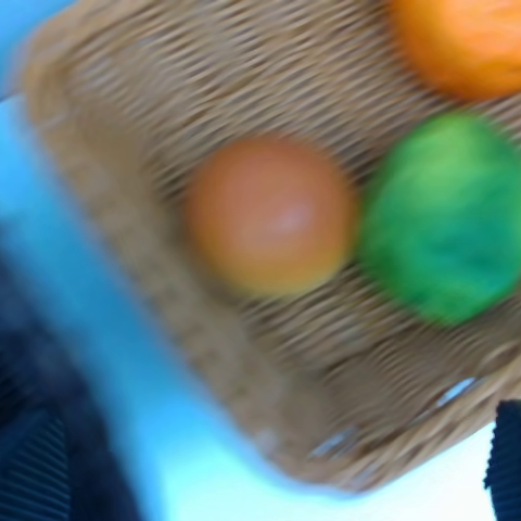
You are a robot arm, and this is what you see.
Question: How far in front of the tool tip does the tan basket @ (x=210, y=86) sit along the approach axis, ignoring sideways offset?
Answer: 0.201 m in the pointing direction.

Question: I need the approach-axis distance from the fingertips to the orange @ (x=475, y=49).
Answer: It's 0.185 m.

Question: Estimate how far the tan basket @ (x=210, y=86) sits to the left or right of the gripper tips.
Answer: It comes to 0.025 m left.

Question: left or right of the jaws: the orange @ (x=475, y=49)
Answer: Easy: right.

